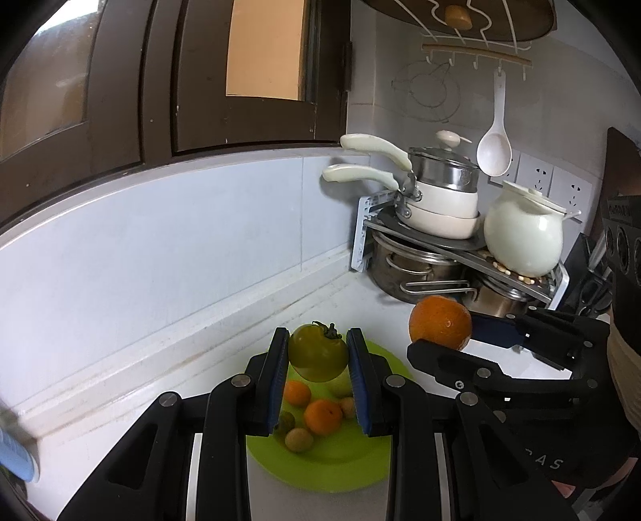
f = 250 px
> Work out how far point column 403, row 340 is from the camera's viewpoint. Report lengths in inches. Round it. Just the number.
14
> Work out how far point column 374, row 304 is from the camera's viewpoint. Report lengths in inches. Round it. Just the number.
17
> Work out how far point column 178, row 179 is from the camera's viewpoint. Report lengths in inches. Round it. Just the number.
9
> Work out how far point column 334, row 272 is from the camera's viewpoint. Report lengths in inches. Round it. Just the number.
19
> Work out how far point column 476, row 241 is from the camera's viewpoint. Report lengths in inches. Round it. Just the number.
15
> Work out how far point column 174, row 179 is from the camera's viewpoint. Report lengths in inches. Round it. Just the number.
9
